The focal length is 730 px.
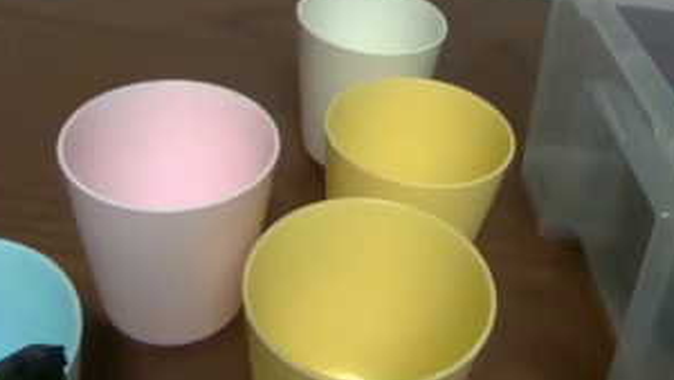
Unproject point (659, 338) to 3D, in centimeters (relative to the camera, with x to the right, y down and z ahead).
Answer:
(10.0, 4.6, 22.3)

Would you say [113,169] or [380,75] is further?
[380,75]

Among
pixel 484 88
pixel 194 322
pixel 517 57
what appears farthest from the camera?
pixel 517 57

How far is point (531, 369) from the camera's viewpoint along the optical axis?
1.000ft

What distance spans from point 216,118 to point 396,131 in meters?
0.077

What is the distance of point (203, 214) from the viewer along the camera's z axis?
0.244 meters

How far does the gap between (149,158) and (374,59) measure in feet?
0.342

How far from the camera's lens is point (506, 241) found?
14.29 inches

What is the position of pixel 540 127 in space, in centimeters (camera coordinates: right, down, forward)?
(10.3, -3.2, 36.1)

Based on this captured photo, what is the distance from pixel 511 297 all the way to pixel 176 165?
0.160 meters

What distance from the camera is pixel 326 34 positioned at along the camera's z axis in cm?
37.7

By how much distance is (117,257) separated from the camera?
26.1cm

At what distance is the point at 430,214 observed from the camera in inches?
10.49

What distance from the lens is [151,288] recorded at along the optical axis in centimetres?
26.9

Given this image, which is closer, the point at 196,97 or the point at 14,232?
the point at 196,97

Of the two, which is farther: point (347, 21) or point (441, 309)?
point (347, 21)

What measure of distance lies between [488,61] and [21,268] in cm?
36.3

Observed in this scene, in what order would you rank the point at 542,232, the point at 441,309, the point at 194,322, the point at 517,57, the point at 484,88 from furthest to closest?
the point at 517,57 > the point at 484,88 > the point at 542,232 > the point at 194,322 > the point at 441,309

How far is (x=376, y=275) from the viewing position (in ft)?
0.857

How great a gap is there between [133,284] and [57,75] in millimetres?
214

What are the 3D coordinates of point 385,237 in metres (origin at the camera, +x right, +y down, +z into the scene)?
(0.017, 0.016, 0.253)

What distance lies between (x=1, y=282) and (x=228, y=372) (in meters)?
0.098

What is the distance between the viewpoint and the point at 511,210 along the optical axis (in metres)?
0.381
